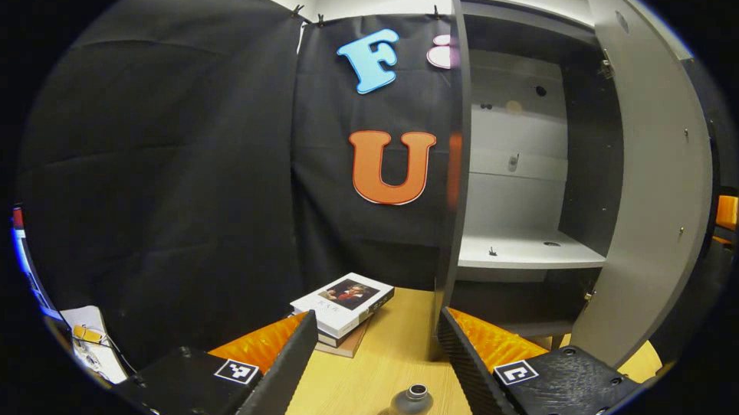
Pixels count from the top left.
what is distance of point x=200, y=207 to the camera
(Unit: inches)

24 inches

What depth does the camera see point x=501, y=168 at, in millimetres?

576 millimetres

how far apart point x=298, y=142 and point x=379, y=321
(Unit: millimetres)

754 millimetres

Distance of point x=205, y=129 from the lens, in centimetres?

58 centimetres

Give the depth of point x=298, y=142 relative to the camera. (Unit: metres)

0.87 metres

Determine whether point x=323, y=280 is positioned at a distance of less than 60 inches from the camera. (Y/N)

Y

